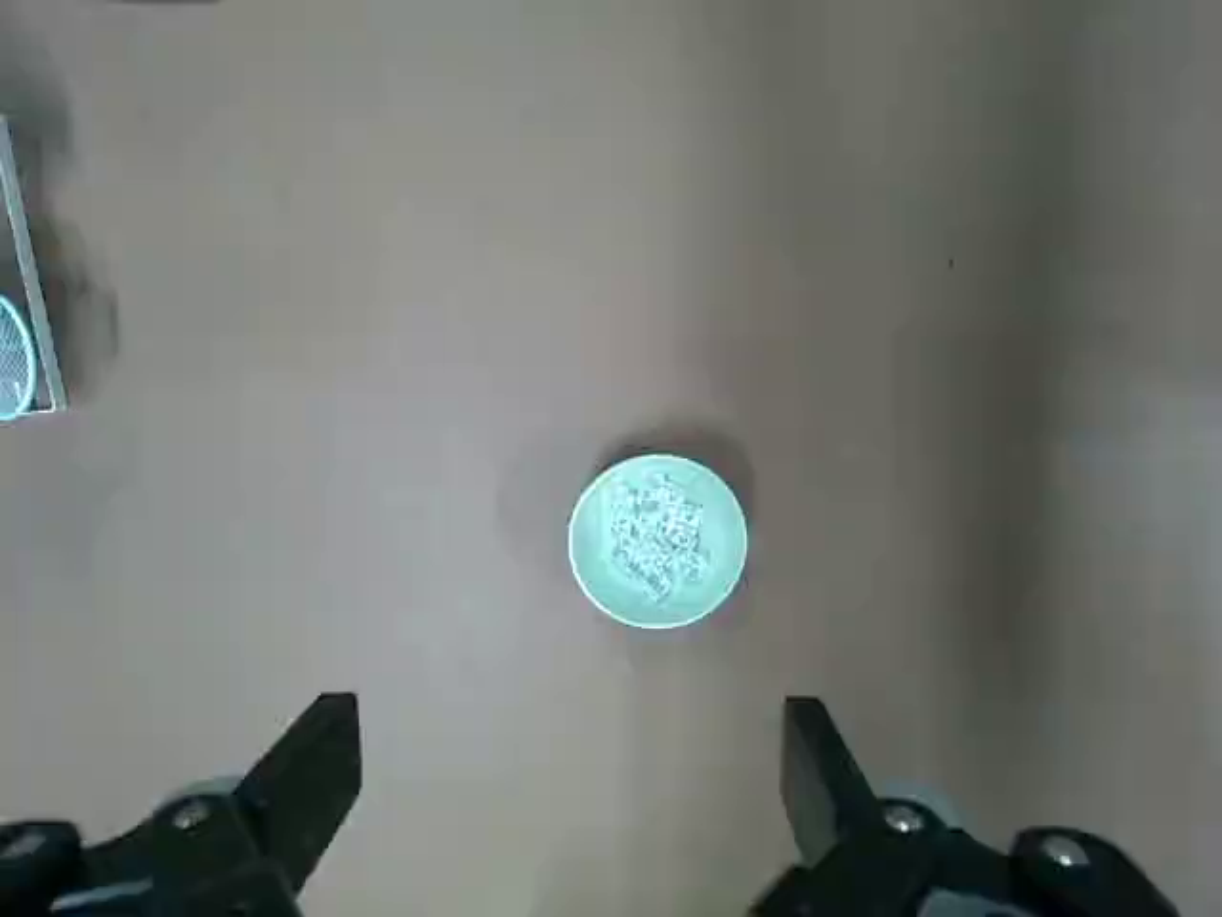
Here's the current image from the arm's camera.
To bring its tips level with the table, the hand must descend 45.0 cm.
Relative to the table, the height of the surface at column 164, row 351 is 0.0 cm.
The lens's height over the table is 59.8 cm.
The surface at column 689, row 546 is 1.6 cm above the table.
